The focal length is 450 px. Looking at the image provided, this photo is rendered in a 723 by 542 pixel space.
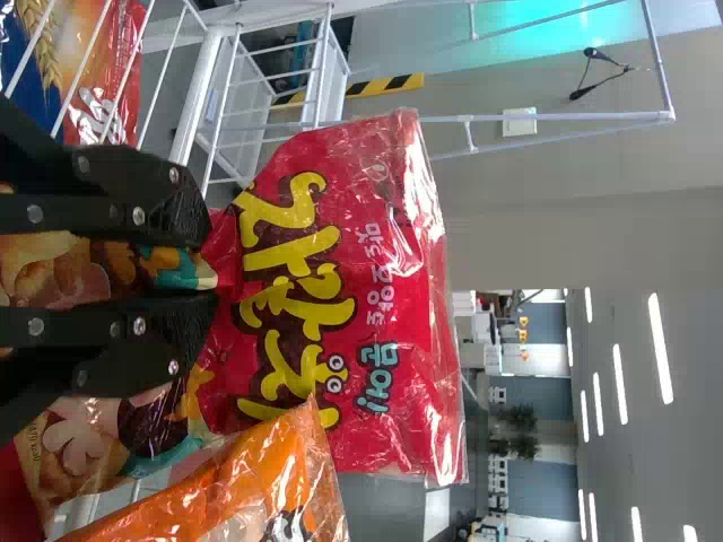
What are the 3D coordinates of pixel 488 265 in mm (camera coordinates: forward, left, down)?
(1986, -543, -11)

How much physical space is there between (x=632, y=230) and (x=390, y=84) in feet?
3.667

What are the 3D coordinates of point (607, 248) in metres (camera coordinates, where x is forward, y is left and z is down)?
(1.740, -0.945, -0.077)

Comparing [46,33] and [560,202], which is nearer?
[46,33]

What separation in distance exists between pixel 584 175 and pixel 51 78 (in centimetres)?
150.2

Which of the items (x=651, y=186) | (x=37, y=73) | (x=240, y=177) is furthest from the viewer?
(x=240, y=177)

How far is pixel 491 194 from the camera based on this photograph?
1539 mm

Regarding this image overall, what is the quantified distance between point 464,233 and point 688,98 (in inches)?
32.45

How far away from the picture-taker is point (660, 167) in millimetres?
1365

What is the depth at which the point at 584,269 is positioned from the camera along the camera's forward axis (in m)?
1.931

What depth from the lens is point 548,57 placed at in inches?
65.73

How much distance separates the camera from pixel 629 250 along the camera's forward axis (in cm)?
172.4

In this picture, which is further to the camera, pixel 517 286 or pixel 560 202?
pixel 517 286

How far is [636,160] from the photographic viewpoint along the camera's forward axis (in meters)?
1.396

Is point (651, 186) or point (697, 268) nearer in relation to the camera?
point (651, 186)

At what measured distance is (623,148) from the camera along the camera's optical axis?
4.668 ft

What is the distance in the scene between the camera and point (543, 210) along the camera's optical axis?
1.512 m

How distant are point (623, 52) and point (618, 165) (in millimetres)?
464

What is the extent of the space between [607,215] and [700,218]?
296mm

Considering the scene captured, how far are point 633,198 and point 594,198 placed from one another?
0.114 metres

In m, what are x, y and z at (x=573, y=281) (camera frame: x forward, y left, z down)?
(2.077, -0.968, 0.062)

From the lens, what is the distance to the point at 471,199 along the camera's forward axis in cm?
156.1

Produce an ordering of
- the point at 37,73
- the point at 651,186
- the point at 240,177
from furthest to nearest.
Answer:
the point at 240,177 → the point at 651,186 → the point at 37,73
